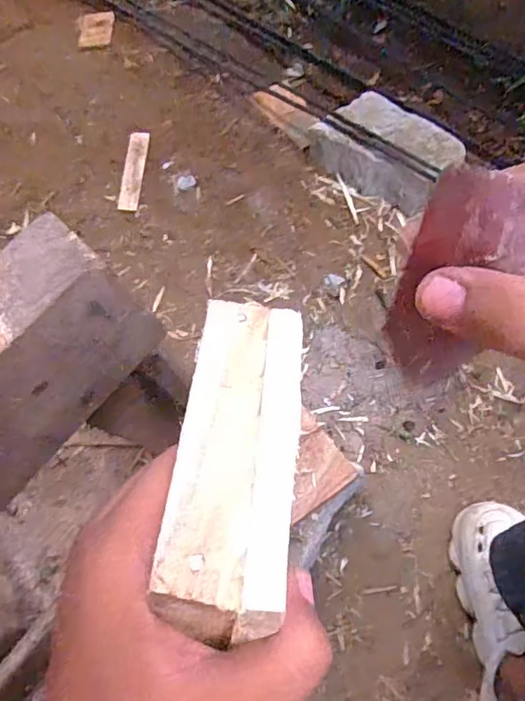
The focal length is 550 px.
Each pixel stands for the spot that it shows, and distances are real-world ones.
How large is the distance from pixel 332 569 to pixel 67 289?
1.726 ft

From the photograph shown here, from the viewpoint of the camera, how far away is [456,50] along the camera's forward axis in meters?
0.941

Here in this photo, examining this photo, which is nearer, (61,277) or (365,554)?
(61,277)

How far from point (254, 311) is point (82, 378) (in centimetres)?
13.3

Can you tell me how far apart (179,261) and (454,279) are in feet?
2.309

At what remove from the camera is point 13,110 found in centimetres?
92.4

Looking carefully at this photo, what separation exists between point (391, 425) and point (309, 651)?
57.5 centimetres

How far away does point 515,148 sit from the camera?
0.905 m

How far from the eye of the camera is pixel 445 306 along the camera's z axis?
17.5 centimetres

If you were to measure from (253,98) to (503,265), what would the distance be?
887 millimetres

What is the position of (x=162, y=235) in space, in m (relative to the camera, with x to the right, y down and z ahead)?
(-0.156, -0.180, 0.860)

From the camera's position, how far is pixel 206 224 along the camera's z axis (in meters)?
0.869

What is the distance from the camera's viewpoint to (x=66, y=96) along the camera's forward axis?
0.953 metres

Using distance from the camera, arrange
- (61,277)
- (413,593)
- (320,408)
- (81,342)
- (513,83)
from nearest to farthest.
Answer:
(61,277) → (81,342) → (413,593) → (320,408) → (513,83)

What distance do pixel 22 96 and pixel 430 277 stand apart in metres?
0.979

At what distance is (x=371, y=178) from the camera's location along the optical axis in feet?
2.758

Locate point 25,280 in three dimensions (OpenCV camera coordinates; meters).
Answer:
(-0.106, -0.032, 0.246)

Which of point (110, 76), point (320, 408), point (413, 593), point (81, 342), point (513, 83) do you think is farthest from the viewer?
point (110, 76)

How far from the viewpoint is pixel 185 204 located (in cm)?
88.3

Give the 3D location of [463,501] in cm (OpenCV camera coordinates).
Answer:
(24.8, 18.6, 67.9)

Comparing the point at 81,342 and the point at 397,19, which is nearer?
the point at 81,342

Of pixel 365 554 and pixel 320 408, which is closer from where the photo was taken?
pixel 365 554

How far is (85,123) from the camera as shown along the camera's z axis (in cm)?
94.3
